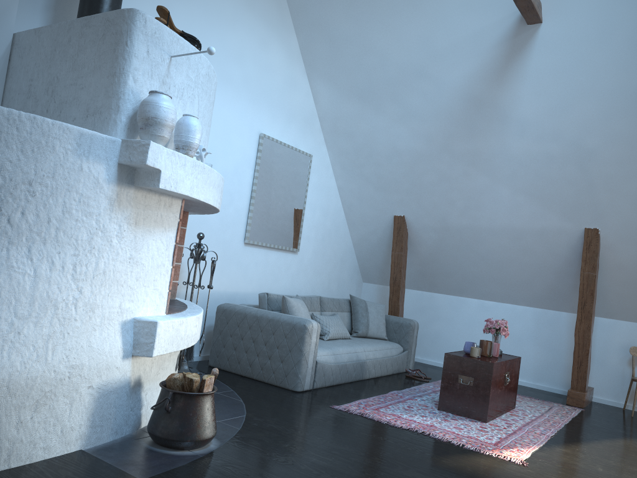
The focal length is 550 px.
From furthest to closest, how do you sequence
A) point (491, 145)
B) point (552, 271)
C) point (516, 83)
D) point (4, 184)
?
point (552, 271) → point (491, 145) → point (516, 83) → point (4, 184)

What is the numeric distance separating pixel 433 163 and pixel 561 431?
308 cm

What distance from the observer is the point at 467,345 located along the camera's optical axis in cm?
490

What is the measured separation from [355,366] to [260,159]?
93.7 inches

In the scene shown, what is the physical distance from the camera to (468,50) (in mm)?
5377

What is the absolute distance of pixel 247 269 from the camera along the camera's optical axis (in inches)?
234

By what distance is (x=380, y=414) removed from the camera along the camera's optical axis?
4.29 metres

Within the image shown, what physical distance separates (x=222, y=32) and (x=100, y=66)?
2566 millimetres

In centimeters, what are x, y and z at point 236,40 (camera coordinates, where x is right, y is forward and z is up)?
(-82, 551, 198)

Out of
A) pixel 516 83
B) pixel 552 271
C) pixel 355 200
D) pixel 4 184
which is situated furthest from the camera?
pixel 355 200

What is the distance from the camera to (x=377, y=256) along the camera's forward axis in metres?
7.61

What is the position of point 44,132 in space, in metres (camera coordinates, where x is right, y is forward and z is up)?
(-1.30, 2.61, 0.50)

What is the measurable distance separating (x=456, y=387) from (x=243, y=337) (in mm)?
1919

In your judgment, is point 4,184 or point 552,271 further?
point 552,271

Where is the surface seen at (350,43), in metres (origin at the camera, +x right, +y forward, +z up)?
(0.35, 5.99, 2.12)

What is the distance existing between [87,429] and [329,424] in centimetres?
165

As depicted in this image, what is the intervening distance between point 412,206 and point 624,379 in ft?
10.0

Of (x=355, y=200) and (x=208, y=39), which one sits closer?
(x=208, y=39)

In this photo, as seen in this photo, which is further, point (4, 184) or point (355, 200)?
point (355, 200)

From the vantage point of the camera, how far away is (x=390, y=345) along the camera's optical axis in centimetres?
626

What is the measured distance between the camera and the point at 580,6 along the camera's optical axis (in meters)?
4.68

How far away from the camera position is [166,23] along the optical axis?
3.13 m

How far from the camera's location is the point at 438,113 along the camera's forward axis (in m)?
5.92
